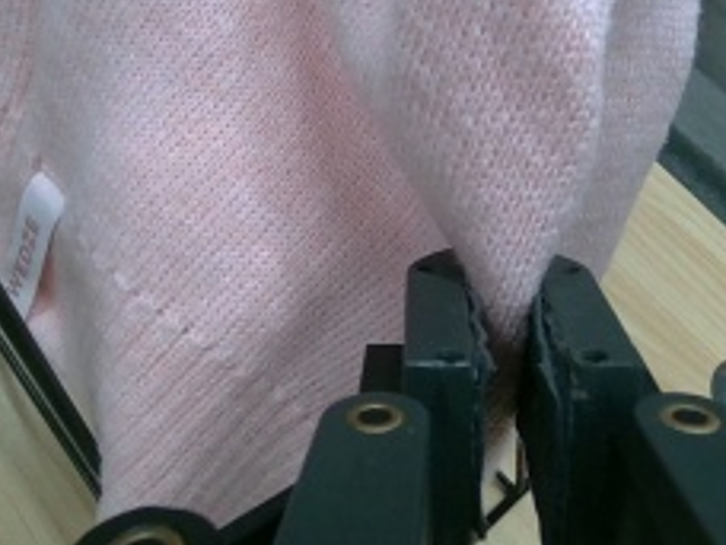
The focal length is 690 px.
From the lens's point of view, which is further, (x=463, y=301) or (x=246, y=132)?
(x=246, y=132)

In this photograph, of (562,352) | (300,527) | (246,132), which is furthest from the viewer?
(246,132)

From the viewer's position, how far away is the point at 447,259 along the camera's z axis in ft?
0.34

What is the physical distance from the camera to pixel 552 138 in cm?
8.3

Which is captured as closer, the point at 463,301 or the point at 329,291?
the point at 463,301

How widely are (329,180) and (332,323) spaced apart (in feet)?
0.09

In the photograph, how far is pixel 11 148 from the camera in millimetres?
170

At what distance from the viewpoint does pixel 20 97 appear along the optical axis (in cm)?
16.4

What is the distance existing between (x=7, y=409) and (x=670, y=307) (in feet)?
1.00

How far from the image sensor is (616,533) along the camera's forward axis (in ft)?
0.25

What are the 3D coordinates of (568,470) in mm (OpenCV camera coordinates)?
(23, 22, 75)

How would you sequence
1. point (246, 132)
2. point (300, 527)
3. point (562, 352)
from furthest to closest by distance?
point (246, 132)
point (562, 352)
point (300, 527)

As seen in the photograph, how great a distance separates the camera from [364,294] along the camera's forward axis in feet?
0.41

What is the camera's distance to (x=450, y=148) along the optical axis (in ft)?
0.29

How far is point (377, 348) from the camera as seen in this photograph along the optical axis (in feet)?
0.31

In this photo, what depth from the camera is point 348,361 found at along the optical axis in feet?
0.44

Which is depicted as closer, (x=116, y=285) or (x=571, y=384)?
(x=571, y=384)

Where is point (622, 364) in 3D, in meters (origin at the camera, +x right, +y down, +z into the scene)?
(0.028, 0.010, 0.073)

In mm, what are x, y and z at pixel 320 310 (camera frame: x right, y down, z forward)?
(-7, 7, 128)

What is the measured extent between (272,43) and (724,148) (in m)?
1.43

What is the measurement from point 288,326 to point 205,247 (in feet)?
0.07

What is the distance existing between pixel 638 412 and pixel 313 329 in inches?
2.86
